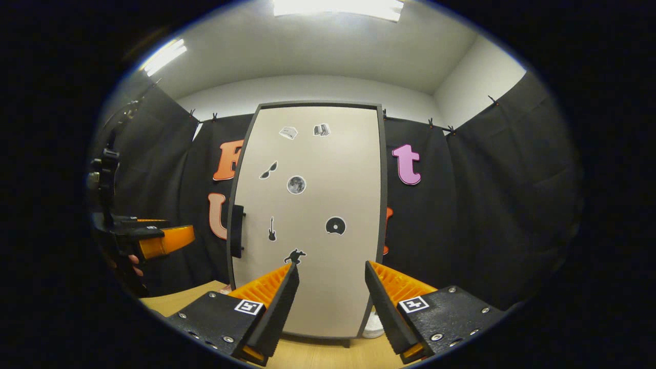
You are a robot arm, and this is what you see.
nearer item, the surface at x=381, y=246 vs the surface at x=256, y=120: The surface at x=381, y=246.
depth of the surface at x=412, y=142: 1.06 m.
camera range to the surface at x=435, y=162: 1.01 m.
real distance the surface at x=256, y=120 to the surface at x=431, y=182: 1.08 m.
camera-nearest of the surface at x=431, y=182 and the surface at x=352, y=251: The surface at x=352, y=251.
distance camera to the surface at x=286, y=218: 0.38 m.
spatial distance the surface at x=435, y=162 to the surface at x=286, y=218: 1.12 m.
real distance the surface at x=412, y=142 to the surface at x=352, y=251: 1.06 m.
